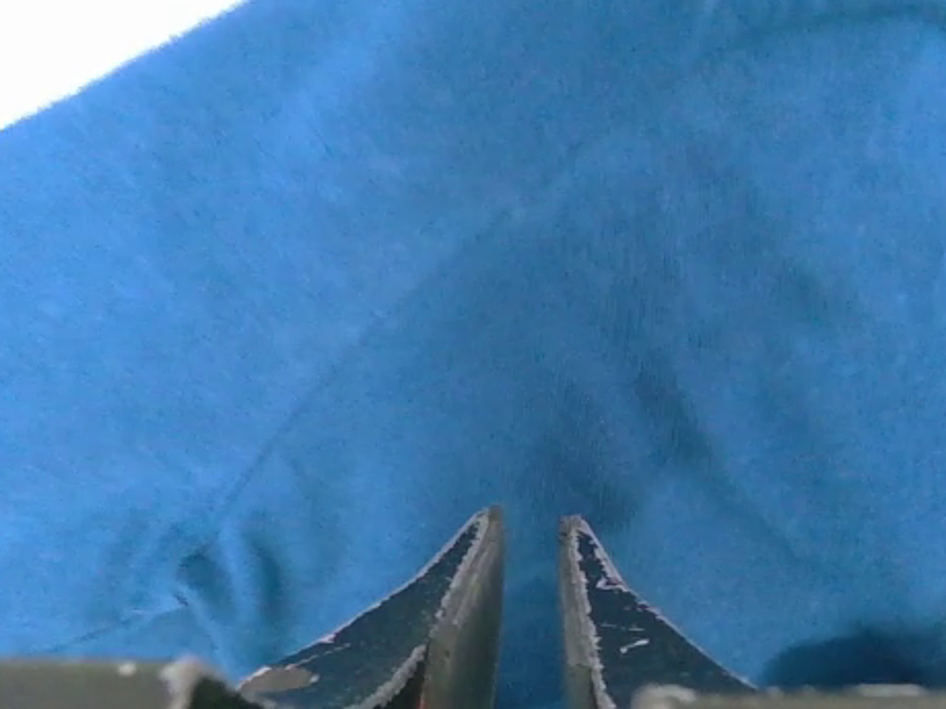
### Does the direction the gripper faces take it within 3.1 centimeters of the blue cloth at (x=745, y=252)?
no

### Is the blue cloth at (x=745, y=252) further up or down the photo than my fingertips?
up

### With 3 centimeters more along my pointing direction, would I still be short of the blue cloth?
yes

